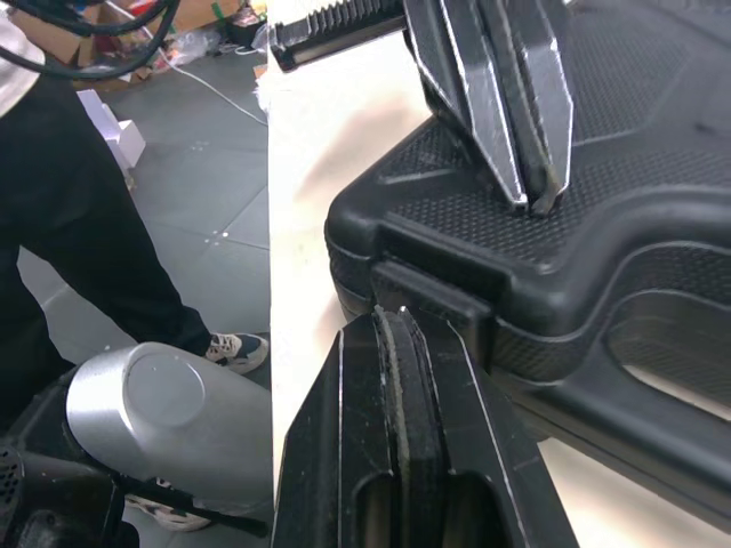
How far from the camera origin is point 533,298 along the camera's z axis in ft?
0.27

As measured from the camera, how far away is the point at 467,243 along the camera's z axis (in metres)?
0.09

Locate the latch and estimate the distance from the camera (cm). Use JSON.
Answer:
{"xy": [451, 291], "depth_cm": 9.5}

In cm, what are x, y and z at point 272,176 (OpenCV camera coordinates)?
(-5.2, -5.5, 25.3)

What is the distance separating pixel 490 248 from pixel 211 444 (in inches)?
11.66

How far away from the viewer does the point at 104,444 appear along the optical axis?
29.2cm

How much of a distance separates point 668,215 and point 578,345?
0.102 ft

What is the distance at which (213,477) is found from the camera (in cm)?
32.6

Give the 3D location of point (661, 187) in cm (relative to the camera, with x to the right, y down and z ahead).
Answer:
(6.0, -1.8, 8.9)

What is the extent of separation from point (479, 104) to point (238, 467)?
1.054ft

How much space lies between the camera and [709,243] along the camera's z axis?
0.278 feet

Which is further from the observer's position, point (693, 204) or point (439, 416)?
point (693, 204)

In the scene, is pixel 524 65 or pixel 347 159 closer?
pixel 524 65

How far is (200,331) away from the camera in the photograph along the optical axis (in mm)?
921

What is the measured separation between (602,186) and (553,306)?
0.03 meters

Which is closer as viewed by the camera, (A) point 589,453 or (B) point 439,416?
(B) point 439,416

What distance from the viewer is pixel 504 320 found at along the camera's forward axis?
3.40 inches

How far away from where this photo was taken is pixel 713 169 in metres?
0.09
